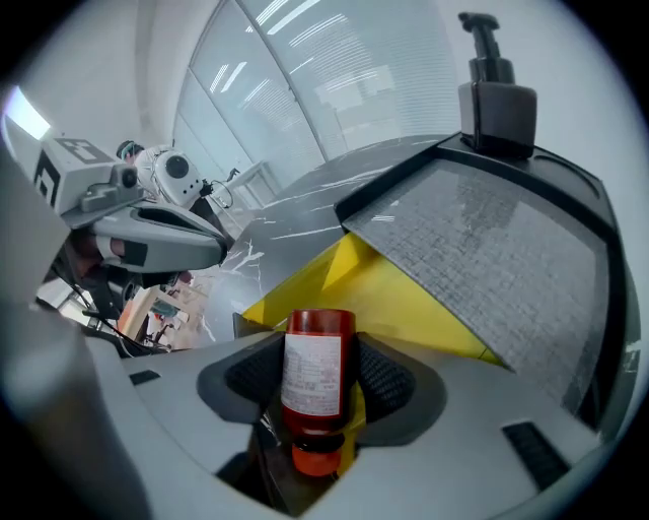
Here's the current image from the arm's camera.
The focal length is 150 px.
- Measure how much further back the yellow box at pixel (380,288) is relative to the small red bottle at pixel (316,359). Answer in cm.
- About 6.6 cm.
- Is the point at (387,242) or the point at (378,384) the nearer one?
- The point at (378,384).
- Need to know if the point at (385,312) is further from the camera than the point at (415,230).
- Yes.
- How far into the scene is the point at (353,226), counting from the camera? Answer in cm.
- About 12.4 cm.
